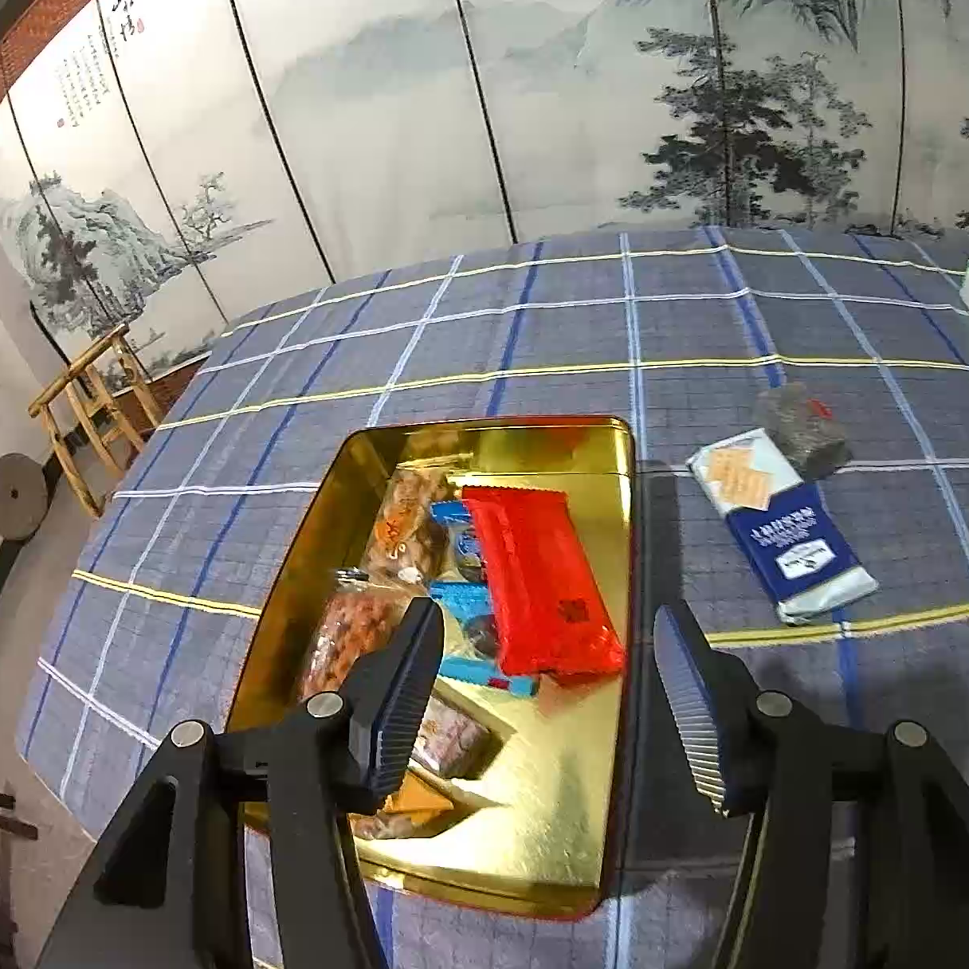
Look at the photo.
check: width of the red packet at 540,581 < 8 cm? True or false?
true

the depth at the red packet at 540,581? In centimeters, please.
approx. 24.5 cm

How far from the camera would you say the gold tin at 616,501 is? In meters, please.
approx. 0.302 m

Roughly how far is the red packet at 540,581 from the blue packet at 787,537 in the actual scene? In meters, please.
approx. 0.138 m

